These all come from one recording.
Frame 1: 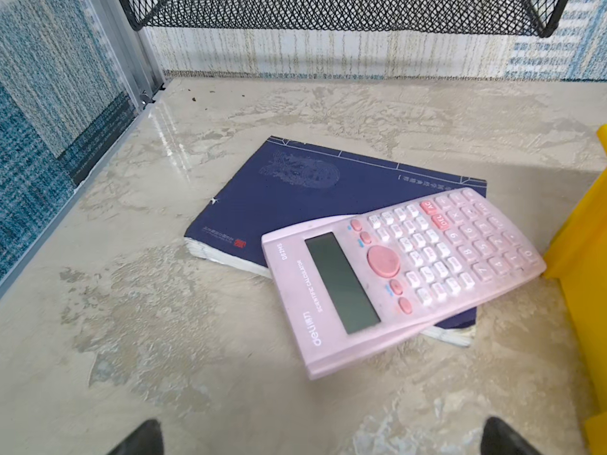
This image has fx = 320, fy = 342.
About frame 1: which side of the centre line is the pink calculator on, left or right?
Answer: right
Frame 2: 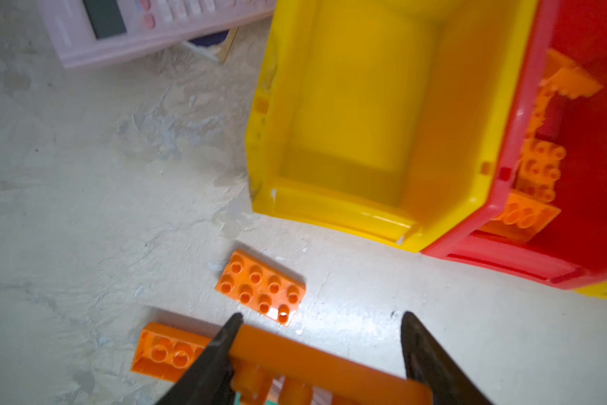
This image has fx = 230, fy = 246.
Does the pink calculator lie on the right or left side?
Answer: left
